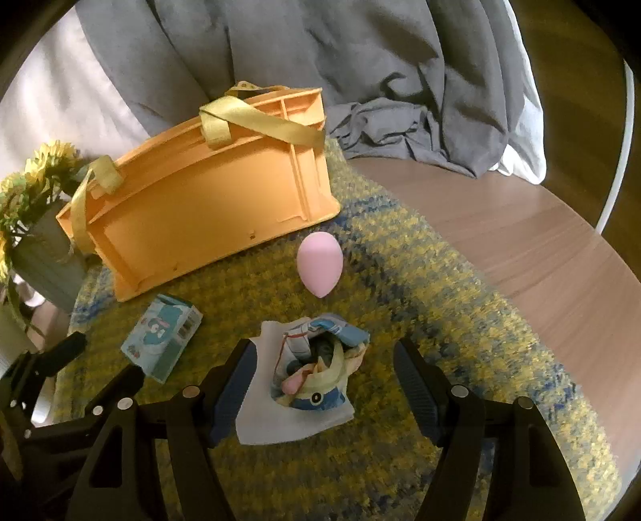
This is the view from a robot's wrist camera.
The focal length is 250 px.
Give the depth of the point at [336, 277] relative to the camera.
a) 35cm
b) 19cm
b
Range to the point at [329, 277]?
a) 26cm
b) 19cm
b
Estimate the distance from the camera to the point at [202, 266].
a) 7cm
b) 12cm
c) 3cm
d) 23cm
d
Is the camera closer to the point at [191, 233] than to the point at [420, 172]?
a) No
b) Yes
b
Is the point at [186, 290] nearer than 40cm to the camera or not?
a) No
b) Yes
b
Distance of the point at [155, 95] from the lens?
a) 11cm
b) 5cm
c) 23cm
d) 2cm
c
